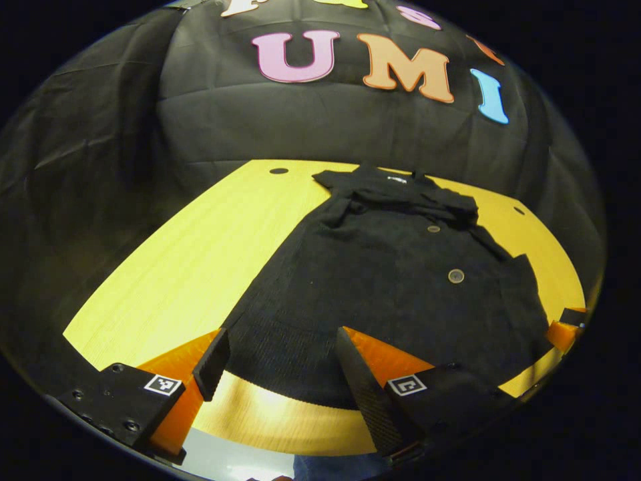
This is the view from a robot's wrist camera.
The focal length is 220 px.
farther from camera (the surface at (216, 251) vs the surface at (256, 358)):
The surface at (216, 251).
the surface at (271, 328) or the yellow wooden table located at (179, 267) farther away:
The yellow wooden table located at (179, 267).
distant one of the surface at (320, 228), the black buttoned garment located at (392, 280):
The surface at (320, 228).
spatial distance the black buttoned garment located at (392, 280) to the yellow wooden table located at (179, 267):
10 inches.
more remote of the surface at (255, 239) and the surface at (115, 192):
The surface at (115, 192).
